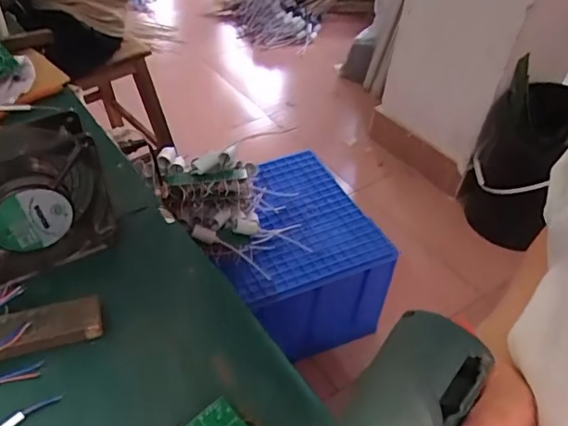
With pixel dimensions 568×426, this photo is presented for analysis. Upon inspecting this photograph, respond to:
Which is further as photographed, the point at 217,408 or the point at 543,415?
the point at 217,408

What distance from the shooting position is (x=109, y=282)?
1.389 ft

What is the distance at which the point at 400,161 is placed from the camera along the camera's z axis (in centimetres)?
173.7

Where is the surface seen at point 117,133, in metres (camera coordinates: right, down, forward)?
(-0.221, -0.104, 0.678)

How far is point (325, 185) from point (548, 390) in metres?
1.02

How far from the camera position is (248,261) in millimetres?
1040

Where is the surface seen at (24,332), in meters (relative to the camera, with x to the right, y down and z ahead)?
(-0.189, 0.088, 0.364)

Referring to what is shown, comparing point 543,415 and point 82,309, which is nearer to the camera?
point 543,415

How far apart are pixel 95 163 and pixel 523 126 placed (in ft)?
4.35

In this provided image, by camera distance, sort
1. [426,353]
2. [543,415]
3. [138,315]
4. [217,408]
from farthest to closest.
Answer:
1. [138,315]
2. [217,408]
3. [543,415]
4. [426,353]

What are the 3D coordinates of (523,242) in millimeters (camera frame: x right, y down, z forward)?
(719, 91, 1623)

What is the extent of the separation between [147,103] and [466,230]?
1.04 metres

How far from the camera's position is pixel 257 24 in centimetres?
242.6

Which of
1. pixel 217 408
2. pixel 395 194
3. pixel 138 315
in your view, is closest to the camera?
pixel 217 408

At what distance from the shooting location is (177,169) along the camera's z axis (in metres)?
0.98

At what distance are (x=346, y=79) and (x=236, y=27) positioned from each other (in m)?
0.68

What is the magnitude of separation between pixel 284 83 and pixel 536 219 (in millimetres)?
1264

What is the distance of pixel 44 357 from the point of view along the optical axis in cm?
36.5

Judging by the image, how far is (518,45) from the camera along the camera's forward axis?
1.38 metres

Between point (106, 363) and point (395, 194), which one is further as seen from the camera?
point (395, 194)

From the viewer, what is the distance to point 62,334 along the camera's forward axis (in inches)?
14.37

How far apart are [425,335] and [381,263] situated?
882 millimetres

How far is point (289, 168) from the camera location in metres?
1.28
